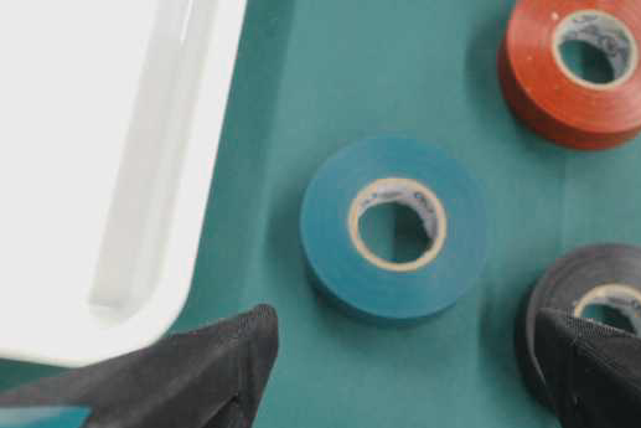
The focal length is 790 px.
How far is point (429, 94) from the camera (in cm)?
32.9
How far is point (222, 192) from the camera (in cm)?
30.5
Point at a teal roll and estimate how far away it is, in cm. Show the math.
Location: (329, 235)
Edge pixels: (299, 219), (486, 237)
Apparent span = √((486 - 299)² + (237 - 219)²) = 188 px
Physical span ≈ 7.0 cm
Distance = focal length · physical span / apparent span = 790 · 7.0 / 188 = 29.4 cm
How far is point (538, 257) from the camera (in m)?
0.32
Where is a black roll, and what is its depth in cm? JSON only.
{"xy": [614, 267], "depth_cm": 29.8}
